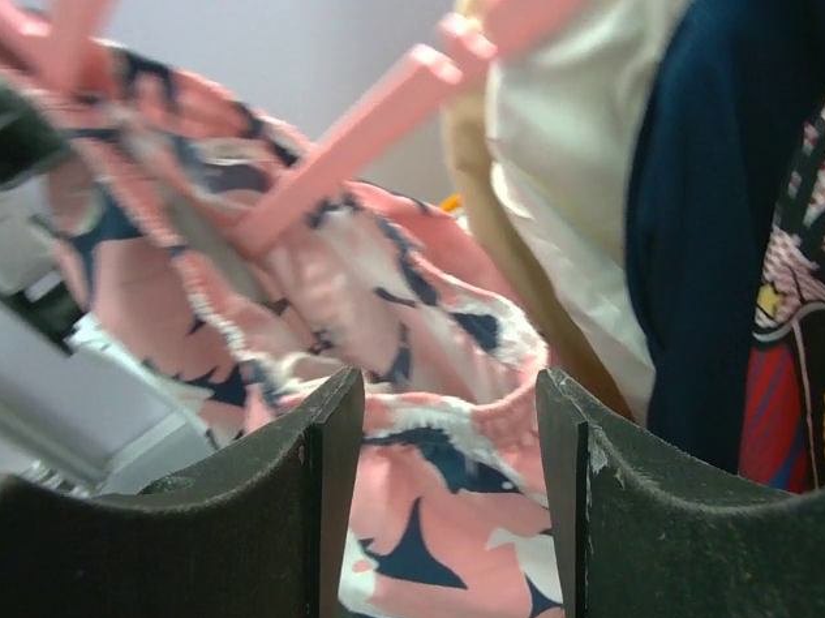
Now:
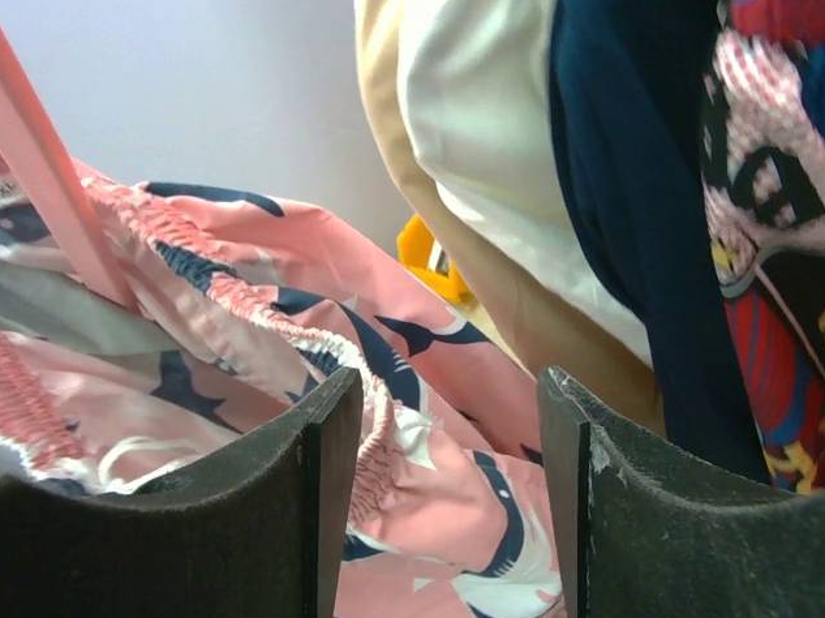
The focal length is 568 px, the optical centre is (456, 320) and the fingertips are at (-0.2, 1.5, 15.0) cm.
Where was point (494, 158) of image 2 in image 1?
[560, 159]
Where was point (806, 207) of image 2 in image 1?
out of view
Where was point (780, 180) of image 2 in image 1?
out of view
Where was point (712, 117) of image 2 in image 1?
[803, 166]
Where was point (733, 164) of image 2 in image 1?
[814, 210]
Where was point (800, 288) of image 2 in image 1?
[823, 356]
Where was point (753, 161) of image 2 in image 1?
out of view
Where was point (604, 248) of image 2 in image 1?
[646, 271]
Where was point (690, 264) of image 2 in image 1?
[731, 303]
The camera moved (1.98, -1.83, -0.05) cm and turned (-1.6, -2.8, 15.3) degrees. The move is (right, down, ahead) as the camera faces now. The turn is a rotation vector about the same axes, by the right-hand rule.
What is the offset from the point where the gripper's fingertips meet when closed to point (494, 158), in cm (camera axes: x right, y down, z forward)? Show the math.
Match in image 1: (560, 159)
Lens distortion: small
With the camera's turn undone = (560, 159) rotated by (1.6, 2.8, -15.3) degrees = (540, 115)
Disparity in x = 540 − 494 = 46 px
Pixels from centre = 540 − 456 = 84 px
Depth = (focal length × move right − pixels from centre × move ahead) / disparity = (568 × 1.98 − 84 × (-0.05)) / 46 = (1124.64 − (-4.2)) / 46 = 1128.84 / 46 = 24.5 cm
Right of the camera = (x − centre x) × depth / focal length = (494 − 456) × 24.5 / 568 = 1.6 cm
Down from the camera = (y − centre y) × depth / focal length = (158 − 320) × 24.5 / 568 = -7.0 cm
From the fingertips = (right, down, depth) − fingertips = (1.6, -7.0, 24.5) − (-0.2, 1.5, 15.0) = (1.8, -8.5, 9.5) cm
Between the fingers? no
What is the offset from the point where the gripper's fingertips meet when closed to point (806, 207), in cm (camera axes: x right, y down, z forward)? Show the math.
Match in image 1: out of view, so can't triangulate
Depth ≈ 14.8 cm
Right of the camera = (x − centre x) × depth / focal length = (806 − 456) × 14.8 / 568 = 9.1 cm
Down from the camera = (y − centre y) × depth / focal length = (207 − 320) × 14.8 / 568 = -2.9 cm
From the fingertips = (right, down, depth) − fingertips = (9.1, -2.9, 14.8) − (-0.2, 1.5, 15.0) = (9.3, -4.4, -0.2) cm
Between the fingers? no
